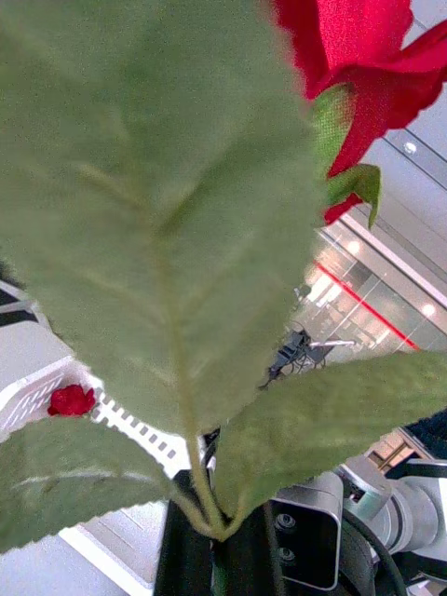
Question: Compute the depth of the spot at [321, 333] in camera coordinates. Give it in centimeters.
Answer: about 553.7cm

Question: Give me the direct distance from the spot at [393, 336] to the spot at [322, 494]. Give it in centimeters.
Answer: about 570.9cm

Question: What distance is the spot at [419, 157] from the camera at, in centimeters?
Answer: about 312.5cm

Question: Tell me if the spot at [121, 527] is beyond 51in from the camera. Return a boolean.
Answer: false

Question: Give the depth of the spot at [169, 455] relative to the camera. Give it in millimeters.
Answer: about 754mm

